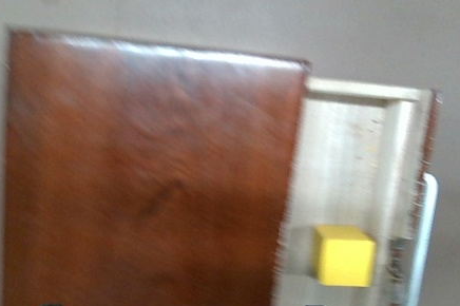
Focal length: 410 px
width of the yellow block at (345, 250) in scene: 0.057 m
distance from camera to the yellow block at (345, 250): 0.404 m
